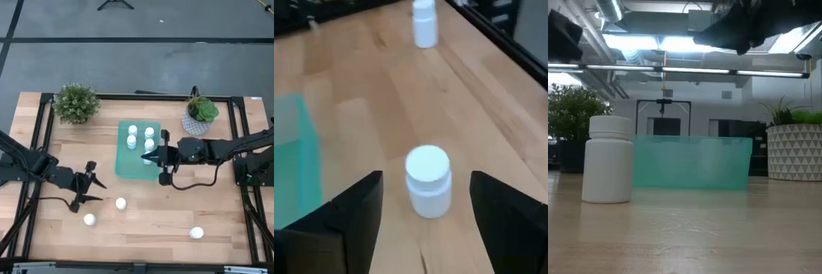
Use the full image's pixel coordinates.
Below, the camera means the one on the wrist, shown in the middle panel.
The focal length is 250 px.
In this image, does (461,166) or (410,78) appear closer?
(461,166)

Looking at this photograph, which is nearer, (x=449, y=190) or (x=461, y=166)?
(x=449, y=190)

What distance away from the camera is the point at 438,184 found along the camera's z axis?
198 mm

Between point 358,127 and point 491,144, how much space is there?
171 mm

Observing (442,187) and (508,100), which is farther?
(508,100)

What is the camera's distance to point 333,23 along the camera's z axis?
555 millimetres

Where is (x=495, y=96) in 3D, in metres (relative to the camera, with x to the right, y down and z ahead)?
(0.116, -0.056, 0.345)

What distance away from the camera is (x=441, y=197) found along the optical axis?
21.4 cm

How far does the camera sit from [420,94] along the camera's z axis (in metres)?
0.362

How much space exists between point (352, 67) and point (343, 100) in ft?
0.287

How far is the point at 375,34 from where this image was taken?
0.496 meters

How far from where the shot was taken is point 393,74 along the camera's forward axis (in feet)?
1.313

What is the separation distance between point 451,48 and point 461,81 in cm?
9.0

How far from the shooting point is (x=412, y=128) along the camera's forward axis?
0.321 m

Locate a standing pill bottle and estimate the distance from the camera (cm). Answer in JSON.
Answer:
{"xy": [427, 180], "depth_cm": 19.2}

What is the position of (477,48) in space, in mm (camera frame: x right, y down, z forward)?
(112, -150, 423)

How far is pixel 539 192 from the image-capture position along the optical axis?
0.821 ft

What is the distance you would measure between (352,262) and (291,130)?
288mm
